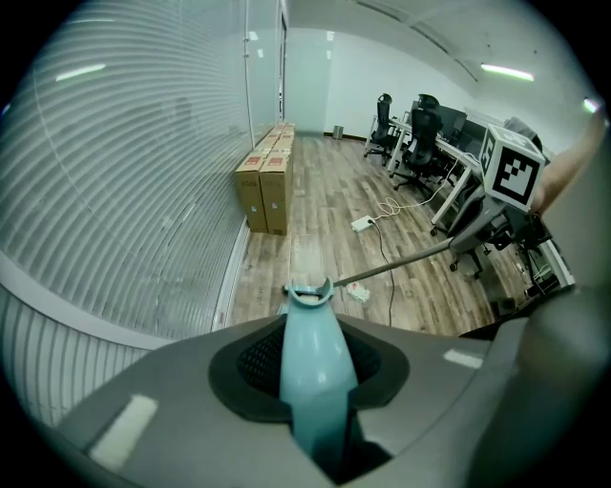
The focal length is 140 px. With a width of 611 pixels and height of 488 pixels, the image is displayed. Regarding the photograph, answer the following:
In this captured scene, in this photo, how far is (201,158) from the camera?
1.361 feet

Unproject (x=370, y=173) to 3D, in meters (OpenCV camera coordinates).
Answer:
(0.925, -0.985, 1.818)

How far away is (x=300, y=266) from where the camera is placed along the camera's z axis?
0.847 m

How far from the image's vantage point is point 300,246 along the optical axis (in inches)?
37.06

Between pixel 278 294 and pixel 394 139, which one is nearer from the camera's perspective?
pixel 278 294

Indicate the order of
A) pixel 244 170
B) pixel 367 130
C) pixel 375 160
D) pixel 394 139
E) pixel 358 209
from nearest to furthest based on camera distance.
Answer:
pixel 244 170, pixel 358 209, pixel 394 139, pixel 375 160, pixel 367 130

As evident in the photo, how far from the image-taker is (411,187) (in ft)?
5.658

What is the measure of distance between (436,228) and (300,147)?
244.9cm

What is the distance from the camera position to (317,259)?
2.905ft

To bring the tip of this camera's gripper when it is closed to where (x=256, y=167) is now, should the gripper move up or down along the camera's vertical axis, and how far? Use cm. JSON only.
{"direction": "up", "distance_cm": 44.4}

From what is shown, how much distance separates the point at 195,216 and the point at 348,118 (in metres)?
3.899

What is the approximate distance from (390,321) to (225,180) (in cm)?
113.7

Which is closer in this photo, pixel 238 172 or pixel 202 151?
pixel 202 151

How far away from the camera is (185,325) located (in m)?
0.350

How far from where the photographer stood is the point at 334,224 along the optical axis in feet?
3.602

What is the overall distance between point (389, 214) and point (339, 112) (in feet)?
10.068

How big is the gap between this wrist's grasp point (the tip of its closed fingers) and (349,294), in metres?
0.723

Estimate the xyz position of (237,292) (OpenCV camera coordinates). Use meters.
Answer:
(-0.366, 0.263, 0.713)

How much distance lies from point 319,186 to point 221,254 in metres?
1.185

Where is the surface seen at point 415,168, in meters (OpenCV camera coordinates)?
(1.307, -0.894, 1.346)

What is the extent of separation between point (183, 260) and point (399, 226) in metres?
1.472

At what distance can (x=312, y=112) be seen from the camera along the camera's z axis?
8.208 feet

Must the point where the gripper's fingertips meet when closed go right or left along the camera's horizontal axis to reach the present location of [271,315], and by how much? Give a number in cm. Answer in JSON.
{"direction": "left", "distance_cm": 17.4}

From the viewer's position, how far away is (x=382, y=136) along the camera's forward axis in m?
1.864

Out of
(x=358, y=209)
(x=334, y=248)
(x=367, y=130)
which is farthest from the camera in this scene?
(x=367, y=130)

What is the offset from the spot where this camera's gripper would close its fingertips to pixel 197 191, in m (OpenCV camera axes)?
(-0.392, -0.240, 0.316)
